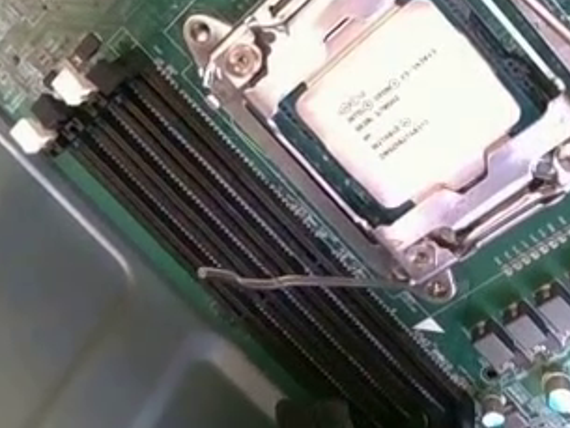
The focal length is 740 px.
In this picture, how far from the camera is the cover near [531, 180]? [centimeters]
Answer:
18.0 cm
Are the camera and the chip near [410, 105] separated by more than 8 cm?
Answer:
Yes
dist the chip near [410, 105] to the cover near [531, 180]? [centimeters]
Answer:
3.5 cm
Give me the range from the camera to the surface at [144, 384]. [centimeters]
Answer:
19.8 cm
how far away is the surface at [339, 34] from the surface at [565, 251]
[centimeters]
Answer:
8.1 cm
